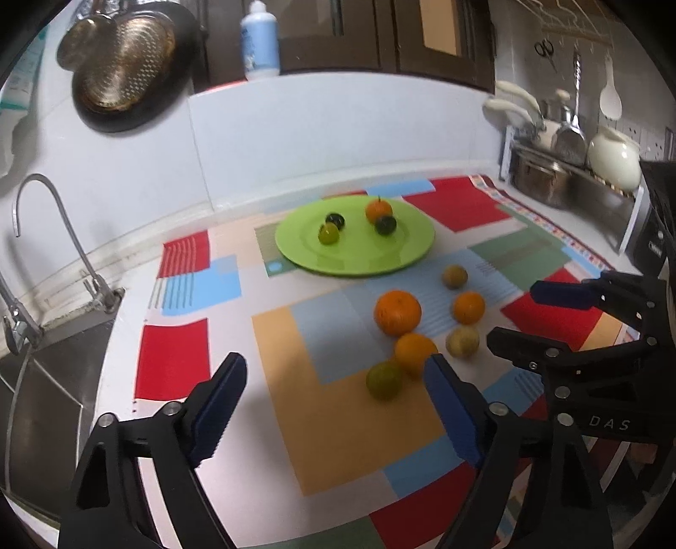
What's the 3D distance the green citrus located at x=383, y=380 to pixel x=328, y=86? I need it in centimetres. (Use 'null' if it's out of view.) About 43.6cm, straight-line.
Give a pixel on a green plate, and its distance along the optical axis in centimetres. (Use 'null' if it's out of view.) x=355, y=239, 35.4cm
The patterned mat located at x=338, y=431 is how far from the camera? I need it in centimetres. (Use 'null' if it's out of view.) About 16.6cm.
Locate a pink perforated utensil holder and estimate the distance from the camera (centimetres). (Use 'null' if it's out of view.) null
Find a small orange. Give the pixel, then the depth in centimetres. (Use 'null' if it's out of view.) x=414, y=353, 18.4cm
